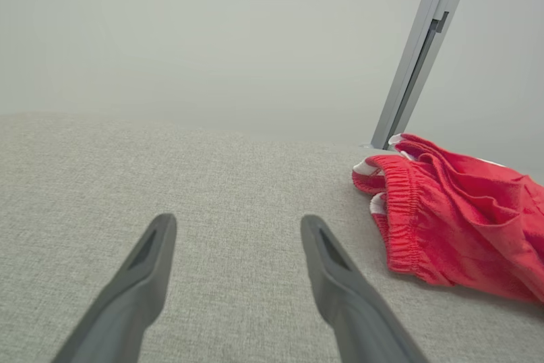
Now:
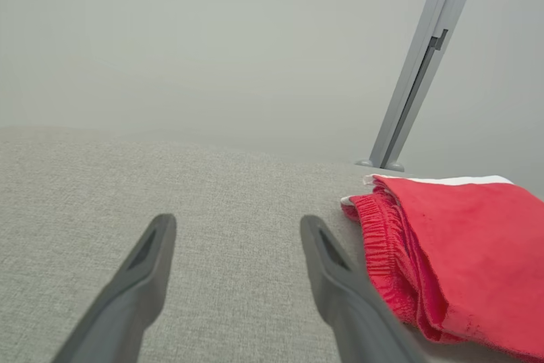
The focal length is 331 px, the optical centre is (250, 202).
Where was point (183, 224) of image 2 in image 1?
[191, 200]
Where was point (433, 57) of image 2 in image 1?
[434, 39]
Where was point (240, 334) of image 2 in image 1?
[249, 298]
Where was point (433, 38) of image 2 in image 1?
[434, 21]
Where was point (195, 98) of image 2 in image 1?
[197, 85]
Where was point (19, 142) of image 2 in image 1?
[27, 126]
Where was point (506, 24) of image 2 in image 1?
[507, 5]
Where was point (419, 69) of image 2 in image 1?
[420, 52]
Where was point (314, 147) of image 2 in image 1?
[316, 132]
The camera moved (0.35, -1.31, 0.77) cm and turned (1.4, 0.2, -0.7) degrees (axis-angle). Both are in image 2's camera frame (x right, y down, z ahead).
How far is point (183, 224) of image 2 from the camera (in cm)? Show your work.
Match in image 1: (191, 200)
Lens distortion: small
With the camera's turn undone = (191, 200) rotated by (-1.4, -0.2, 0.7) degrees = (190, 207)
Disparity in y = 207 − 224 = -17 px
Pixels from centre = 207 − 202 = 5 px
Depth = (focal length × move down − pixels from centre × move ahead) / disparity = (331 × (-1.31) − 5 × 0.77) / (-17) = (-433.61 − 3.85) / (-17) = -437.46 / (-17) = 25.7 cm
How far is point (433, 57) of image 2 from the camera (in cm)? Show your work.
Match in image 1: (434, 39)
Lens distortion: small
With the camera's turn undone = (434, 39) rotated by (-1.4, -0.2, 0.7) degrees = (432, 51)
Disparity in y = 51 − 57 = -6 px, too small to triangulate
Depth by eye ≈ 59.1 cm
